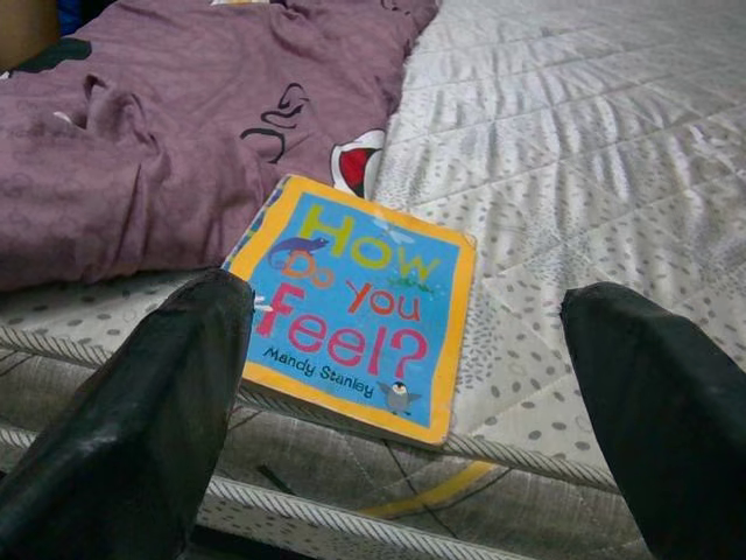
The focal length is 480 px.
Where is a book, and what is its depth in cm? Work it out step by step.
Position in the image: (361, 285)
Edge pixels: (225, 261), (460, 345)
Span in the image = √((460 − 225)² + (345 − 261)²) = 250 px
True span ≈ 16.6 cm
Distance from the camera = focal length × true span ÷ span in the image = 480 × 16.6 ÷ 250 = 31.9 cm
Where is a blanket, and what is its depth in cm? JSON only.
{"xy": [146, 148], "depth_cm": 33.4}
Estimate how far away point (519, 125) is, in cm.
55.0
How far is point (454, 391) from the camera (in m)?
0.292
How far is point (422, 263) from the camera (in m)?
0.359
